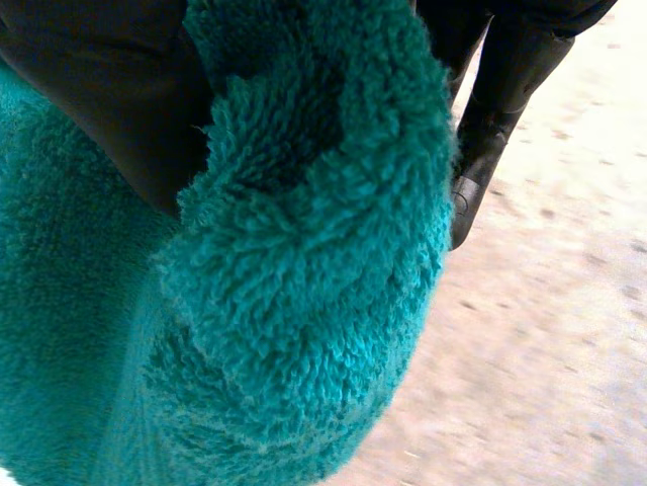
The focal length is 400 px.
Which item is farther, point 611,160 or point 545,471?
point 611,160

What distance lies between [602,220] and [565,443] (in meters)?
0.259

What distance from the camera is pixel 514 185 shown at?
0.495 m

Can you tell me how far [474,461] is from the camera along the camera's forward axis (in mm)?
411

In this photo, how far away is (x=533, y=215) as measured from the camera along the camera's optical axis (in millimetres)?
483

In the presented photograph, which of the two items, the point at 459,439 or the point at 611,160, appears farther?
the point at 611,160

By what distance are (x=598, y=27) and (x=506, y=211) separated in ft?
1.032

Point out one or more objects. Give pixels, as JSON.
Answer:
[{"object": "fluffy green towel", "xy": [283, 282]}]

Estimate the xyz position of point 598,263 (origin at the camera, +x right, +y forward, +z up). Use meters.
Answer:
(0.326, 0.461, -0.028)

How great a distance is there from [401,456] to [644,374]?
10.83 inches

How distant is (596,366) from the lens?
42.9cm

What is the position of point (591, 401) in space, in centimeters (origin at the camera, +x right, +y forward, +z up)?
(28.9, 41.9, -17.2)

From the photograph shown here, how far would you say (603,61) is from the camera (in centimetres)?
53.8

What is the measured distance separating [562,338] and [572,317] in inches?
1.09

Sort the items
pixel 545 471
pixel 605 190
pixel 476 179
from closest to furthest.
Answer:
pixel 476 179
pixel 545 471
pixel 605 190

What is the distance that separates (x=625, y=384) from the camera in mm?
422

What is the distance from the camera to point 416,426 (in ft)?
1.395

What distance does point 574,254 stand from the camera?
1.528 ft
